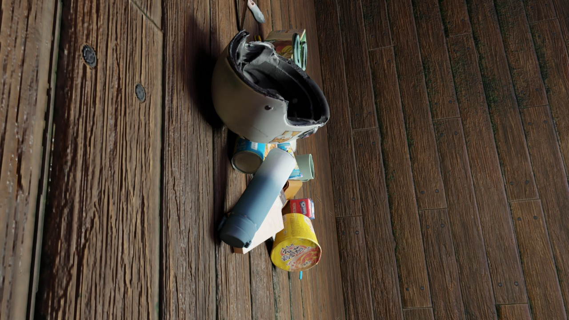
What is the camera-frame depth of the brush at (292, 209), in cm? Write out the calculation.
Opposite edges: (299, 202), (299, 279)
Actual size across the line of sight ~ 24.4 cm
Apparent size = 279 - 202 = 77 px
Focal length ~ 410 px
Distance from the camera = focal length * actual size / apparent size = 410 * 24.4 / 77 = 129.9 cm
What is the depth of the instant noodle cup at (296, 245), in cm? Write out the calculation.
Opposite edges: (296, 213), (296, 271)
Actual size across the line of sight ~ 16.1 cm
Apparent size = 271 - 213 = 58 px
Distance from the camera = focal length * actual size / apparent size = 410 * 16.1 / 58 = 113.8 cm
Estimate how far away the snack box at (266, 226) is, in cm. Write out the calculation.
Opposite edges: (283, 193), (234, 252)
Actual size across the line of sight ~ 16.5 cm
Apparent size = sqrt((283 - 234)**2 + (252 - 193)**2) = 77 px
Distance from the camera = focal length * actual size / apparent size = 410 * 16.5 / 77 = 87.9 cm
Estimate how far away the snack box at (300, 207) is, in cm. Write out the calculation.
Opposite edges: (291, 208), (314, 208)
Actual size across the line of sight ~ 7.3 cm
Apparent size = 314 - 291 = 23 px
Distance from the camera = focal length * actual size / apparent size = 410 * 7.3 / 23 = 130.1 cm
